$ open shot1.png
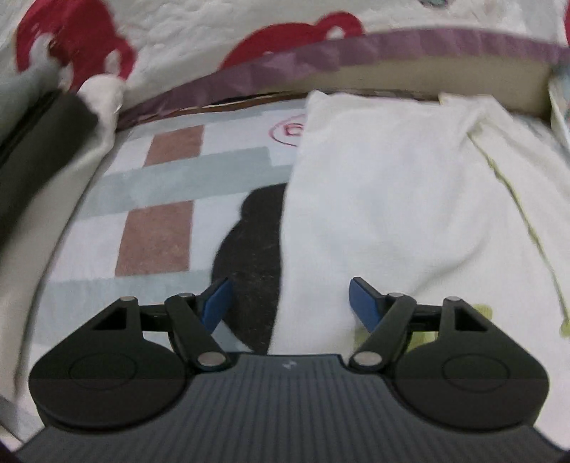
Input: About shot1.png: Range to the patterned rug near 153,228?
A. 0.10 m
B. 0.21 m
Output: B.
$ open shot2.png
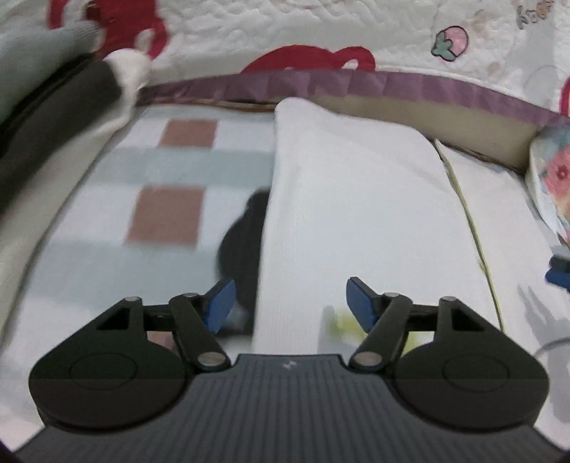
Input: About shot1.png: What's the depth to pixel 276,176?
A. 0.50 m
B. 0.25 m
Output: B.
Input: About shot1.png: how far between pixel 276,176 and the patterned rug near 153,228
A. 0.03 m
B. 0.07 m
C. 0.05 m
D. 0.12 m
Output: D.
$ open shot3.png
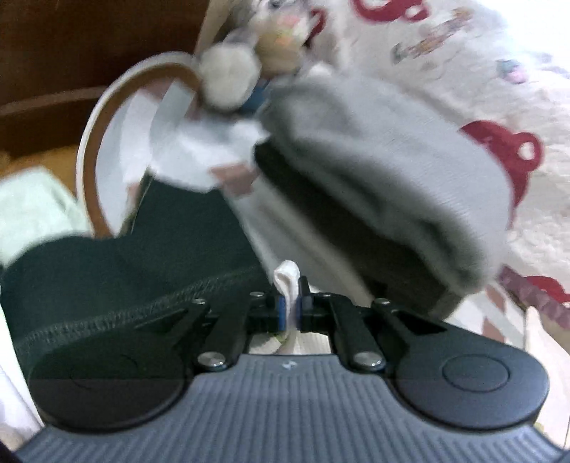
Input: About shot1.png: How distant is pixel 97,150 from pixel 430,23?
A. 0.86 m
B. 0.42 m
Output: B.
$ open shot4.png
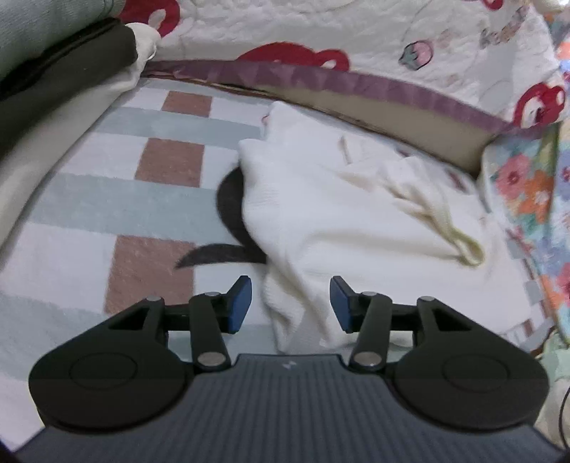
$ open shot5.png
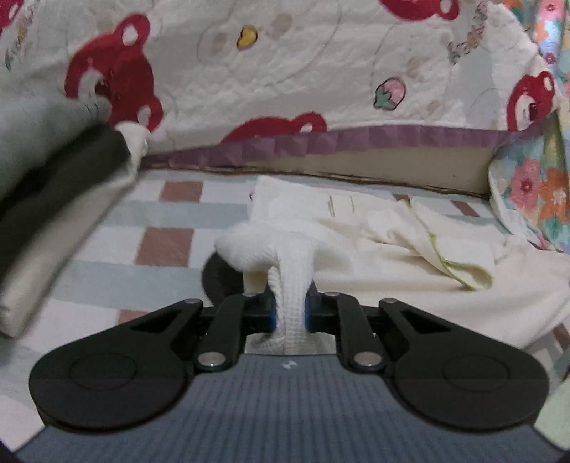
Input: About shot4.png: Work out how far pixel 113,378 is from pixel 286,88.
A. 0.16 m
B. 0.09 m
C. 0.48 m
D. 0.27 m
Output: C.
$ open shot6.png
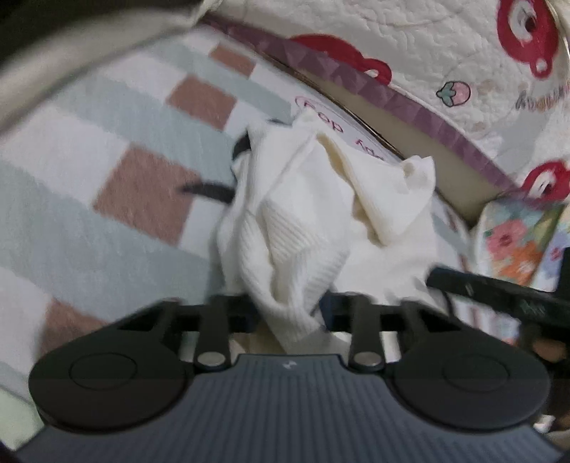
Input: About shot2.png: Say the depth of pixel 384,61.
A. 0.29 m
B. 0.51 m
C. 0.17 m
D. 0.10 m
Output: A.
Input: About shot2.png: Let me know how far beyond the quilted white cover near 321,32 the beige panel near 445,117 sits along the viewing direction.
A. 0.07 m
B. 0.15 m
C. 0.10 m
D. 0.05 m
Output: C.
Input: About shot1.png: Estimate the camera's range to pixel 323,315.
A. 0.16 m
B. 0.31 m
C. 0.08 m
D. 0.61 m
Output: A.
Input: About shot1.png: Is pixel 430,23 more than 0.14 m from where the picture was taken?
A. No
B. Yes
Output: B.
